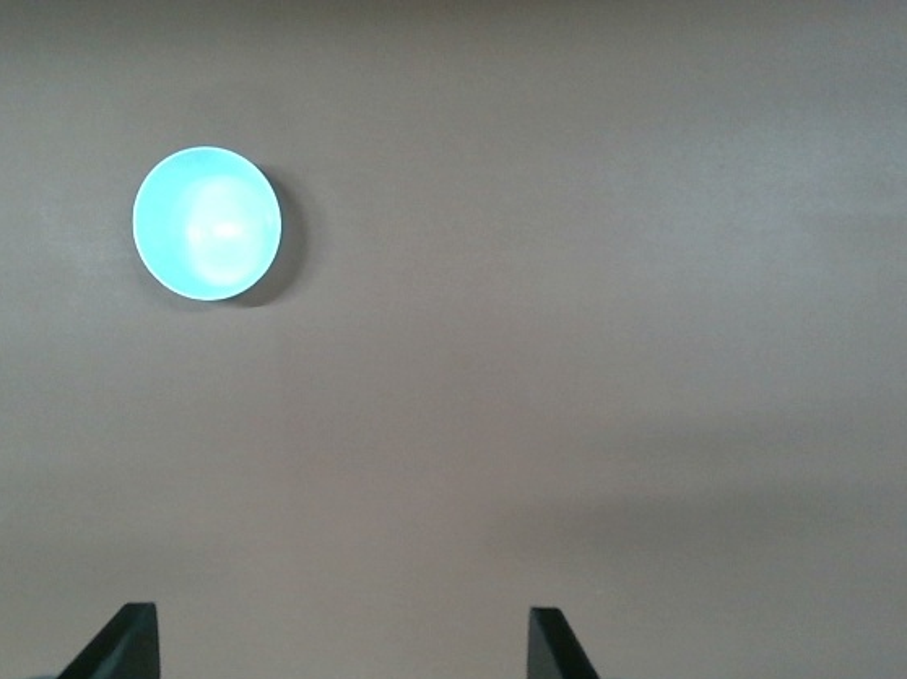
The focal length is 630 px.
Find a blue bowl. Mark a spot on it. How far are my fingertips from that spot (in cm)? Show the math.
Where the fingertips would meet: pixel (349, 621), depth ~ 16.4 cm
Blue bowl: pixel (208, 215), depth ~ 53.5 cm
Ahead = object depth - fingertip depth = 53.5 - 16.4 = 37.1 cm
Right of the fingertips ~ -14.5 cm
Down from the fingertips ~ -21.1 cm
Distance = sqrt(ahead**2 + right**2 + down**2) = sqrt(37.1**2 + (-14.5)**2 + (-21.1)**2) = 45.1 cm
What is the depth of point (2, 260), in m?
0.550
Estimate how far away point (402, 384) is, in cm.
55.2
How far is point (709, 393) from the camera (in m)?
0.544
